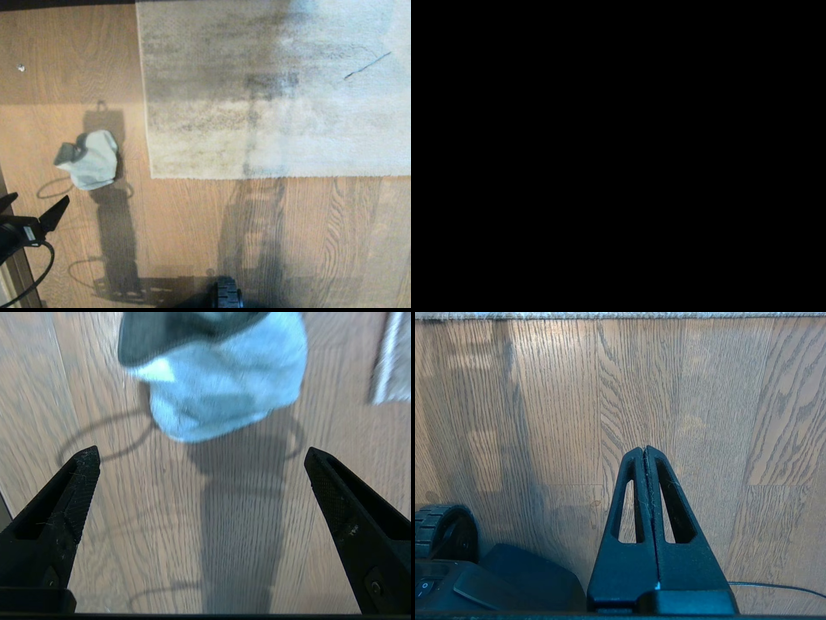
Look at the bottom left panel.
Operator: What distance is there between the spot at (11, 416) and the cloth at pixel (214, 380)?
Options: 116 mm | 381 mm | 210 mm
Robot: 210 mm
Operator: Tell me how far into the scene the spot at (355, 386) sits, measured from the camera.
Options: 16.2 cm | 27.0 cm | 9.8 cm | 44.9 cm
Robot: 27.0 cm
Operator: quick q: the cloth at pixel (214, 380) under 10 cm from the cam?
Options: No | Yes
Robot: No
